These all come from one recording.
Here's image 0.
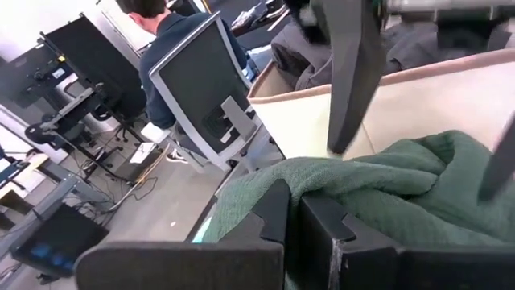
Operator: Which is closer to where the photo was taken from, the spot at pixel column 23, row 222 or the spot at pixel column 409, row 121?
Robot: the spot at pixel column 409, row 121
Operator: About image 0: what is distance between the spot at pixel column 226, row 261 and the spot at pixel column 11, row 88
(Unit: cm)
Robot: 316 centimetres
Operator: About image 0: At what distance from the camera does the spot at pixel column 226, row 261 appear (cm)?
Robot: 3 centimetres
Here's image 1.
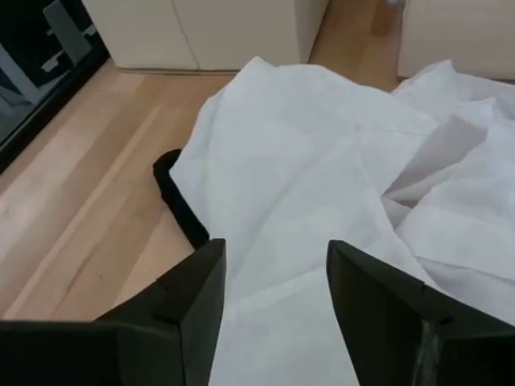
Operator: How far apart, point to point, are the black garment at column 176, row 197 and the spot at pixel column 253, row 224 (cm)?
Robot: 11 centimetres
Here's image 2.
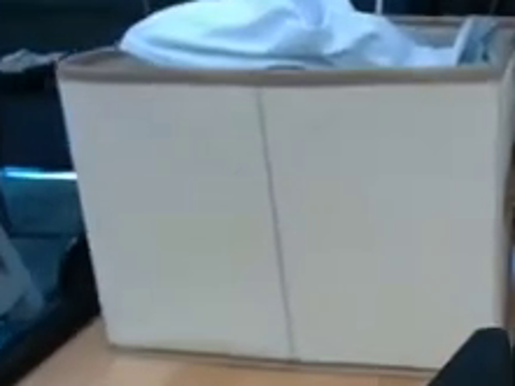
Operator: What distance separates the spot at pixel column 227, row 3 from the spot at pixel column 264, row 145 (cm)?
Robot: 11 centimetres
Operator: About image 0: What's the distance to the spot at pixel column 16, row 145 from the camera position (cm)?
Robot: 294 centimetres
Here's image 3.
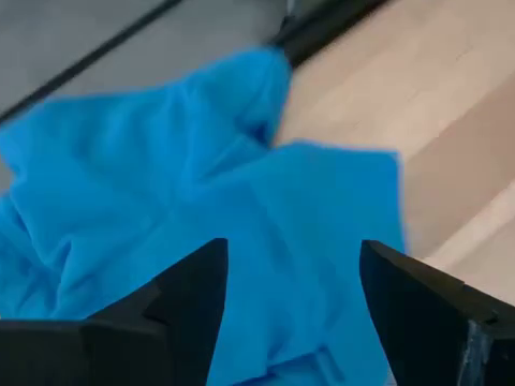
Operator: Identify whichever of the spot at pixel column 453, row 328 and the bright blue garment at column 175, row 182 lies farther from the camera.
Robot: the bright blue garment at column 175, row 182
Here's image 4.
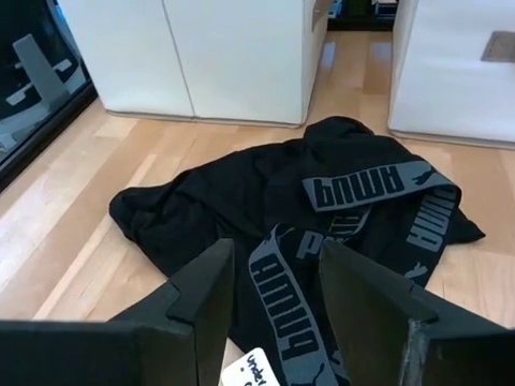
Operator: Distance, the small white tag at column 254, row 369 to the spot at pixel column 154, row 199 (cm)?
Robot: 18 centimetres
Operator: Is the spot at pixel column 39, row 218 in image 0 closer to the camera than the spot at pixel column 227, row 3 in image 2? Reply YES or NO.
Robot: NO
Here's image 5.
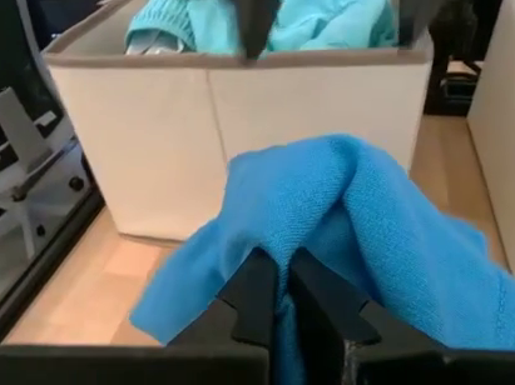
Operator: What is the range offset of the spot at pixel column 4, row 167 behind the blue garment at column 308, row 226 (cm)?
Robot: 115 centimetres
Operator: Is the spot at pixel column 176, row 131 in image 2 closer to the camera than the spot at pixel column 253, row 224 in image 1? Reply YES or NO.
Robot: NO
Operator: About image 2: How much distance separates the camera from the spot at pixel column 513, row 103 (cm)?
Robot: 49 centimetres
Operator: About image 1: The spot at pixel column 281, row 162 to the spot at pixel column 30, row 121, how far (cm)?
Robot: 38 centimetres
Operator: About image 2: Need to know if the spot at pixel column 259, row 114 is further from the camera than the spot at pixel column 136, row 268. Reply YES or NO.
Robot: NO
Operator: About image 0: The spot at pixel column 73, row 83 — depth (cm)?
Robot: 269 centimetres
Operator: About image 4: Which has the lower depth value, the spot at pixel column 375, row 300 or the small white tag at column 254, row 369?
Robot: the spot at pixel column 375, row 300
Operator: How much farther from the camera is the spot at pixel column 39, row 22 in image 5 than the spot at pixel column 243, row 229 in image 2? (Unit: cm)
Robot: 78 centimetres
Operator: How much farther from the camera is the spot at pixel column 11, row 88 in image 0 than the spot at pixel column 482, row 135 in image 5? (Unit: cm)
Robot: 177 centimetres
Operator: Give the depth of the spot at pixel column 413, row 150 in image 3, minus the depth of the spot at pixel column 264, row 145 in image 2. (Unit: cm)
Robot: -26 centimetres
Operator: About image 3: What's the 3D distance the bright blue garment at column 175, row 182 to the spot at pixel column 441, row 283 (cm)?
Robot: 17 centimetres
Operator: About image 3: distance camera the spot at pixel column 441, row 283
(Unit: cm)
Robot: 7 centimetres
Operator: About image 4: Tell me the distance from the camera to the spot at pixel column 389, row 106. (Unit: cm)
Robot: 44 centimetres
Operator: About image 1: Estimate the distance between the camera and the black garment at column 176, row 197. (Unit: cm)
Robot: 31 centimetres
